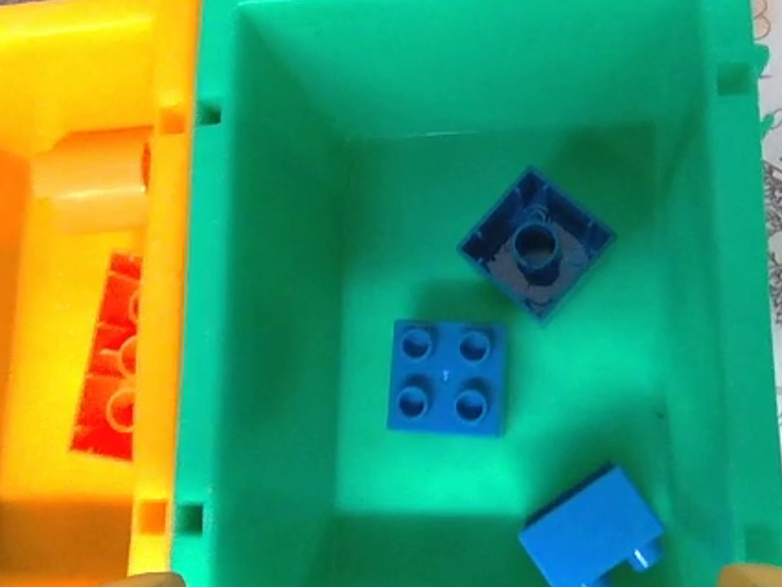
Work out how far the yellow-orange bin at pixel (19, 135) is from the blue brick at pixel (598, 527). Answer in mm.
roughly 214 mm
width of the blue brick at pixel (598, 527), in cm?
roughly 2.1 cm
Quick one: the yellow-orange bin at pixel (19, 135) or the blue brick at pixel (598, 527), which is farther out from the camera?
the yellow-orange bin
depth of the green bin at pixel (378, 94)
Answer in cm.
roughly 20.1 cm
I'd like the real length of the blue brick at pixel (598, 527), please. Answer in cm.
roughly 3.1 cm
